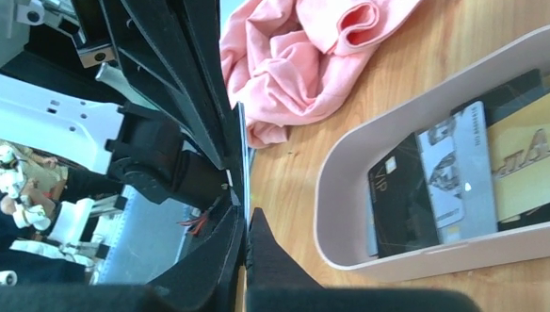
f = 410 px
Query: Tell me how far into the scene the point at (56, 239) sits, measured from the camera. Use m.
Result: Approx. 1.068 meters.
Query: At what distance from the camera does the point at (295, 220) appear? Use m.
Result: Approx. 0.377 meters.
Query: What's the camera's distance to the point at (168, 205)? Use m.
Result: Approx. 0.660 meters.
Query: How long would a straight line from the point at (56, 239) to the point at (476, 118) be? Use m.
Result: Approx. 1.122 meters.
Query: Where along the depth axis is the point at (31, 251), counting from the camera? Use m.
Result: Approx. 1.019 meters.
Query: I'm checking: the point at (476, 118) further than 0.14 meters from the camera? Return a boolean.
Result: True
